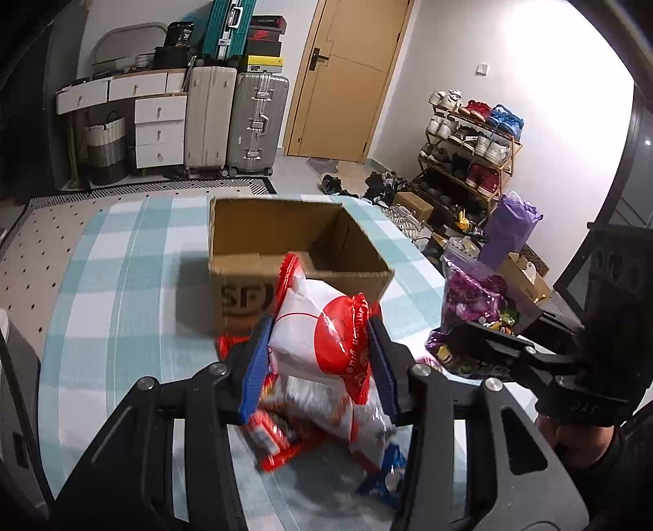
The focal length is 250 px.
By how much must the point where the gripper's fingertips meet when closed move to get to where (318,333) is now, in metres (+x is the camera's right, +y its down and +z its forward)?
(-0.001, 0.000, -0.020)

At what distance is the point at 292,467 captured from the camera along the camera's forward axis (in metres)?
0.211

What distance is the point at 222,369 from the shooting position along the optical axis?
75 millimetres

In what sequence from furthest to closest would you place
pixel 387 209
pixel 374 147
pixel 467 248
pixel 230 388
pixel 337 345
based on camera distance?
pixel 374 147 > pixel 387 209 > pixel 467 248 > pixel 337 345 > pixel 230 388

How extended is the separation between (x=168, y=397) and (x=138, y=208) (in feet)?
2.052

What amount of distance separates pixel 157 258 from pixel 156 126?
1686 mm

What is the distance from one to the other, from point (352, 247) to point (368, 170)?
106.12 inches

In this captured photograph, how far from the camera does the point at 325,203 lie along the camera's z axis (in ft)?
1.462

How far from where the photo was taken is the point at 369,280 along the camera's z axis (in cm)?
32.4

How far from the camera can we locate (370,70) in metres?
2.151

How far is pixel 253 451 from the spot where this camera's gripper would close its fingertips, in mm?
223

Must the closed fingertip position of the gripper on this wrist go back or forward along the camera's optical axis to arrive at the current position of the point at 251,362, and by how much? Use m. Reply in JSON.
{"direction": "back", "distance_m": 0.048}

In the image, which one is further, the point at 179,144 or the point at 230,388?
the point at 179,144

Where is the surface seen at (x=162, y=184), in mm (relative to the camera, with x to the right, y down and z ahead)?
(-1220, -558, 1605)

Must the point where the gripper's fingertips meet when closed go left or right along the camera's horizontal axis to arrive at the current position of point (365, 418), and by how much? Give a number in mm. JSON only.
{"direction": "right", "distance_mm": 45}

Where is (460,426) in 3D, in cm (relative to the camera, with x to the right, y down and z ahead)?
(19.8, 24.1, 25.3)

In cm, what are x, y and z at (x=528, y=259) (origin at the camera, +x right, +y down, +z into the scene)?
(152.3, 2.0, 136.6)

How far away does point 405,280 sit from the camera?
534mm

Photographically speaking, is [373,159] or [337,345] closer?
[337,345]

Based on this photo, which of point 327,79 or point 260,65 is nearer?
point 260,65

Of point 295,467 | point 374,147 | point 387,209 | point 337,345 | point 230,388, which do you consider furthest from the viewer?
point 374,147

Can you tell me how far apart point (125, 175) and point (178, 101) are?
80.0cm

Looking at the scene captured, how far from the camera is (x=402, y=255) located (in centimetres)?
60.4

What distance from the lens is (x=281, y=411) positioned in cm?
23.5

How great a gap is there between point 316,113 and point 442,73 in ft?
4.674

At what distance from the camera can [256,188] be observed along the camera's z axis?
184.8 centimetres

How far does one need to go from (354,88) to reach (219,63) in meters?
1.510
